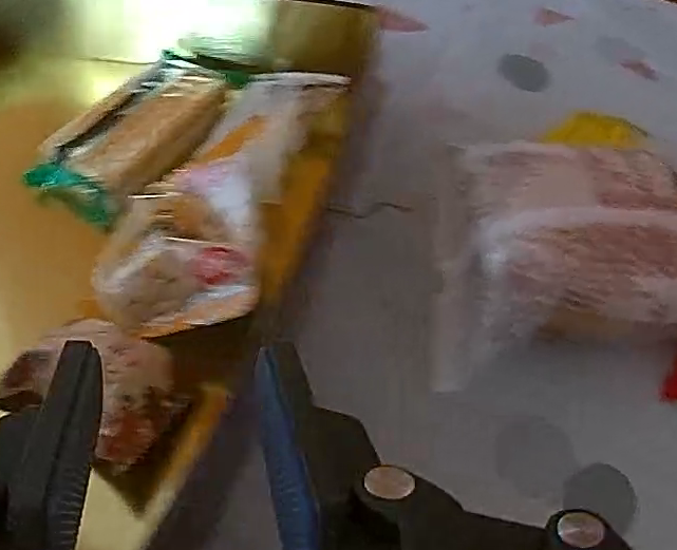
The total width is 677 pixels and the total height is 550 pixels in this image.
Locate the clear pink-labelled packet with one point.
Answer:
(578,252)

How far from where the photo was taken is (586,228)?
0.205m

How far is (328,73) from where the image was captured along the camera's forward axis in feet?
1.040

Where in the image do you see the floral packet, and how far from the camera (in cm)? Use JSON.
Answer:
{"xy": [129, 395], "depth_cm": 18.9}

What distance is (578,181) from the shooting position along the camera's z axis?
217 mm

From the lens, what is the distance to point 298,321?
0.243m

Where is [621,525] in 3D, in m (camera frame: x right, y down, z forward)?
(0.102, 0.087, 0.200)

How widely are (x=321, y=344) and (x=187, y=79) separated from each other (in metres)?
0.153

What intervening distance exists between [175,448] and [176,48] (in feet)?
0.729

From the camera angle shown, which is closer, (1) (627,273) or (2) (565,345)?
(1) (627,273)

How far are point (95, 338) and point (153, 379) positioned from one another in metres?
0.024

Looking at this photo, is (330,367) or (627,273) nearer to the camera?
(627,273)

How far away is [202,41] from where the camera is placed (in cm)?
32.5

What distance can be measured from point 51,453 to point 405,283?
0.188 m

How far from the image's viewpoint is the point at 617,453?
0.217 m

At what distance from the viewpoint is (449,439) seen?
0.218 meters

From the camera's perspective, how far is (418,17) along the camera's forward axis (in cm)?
38.2

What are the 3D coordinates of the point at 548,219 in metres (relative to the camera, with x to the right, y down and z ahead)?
(0.071, -0.016, 0.209)

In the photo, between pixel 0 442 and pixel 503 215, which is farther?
pixel 503 215
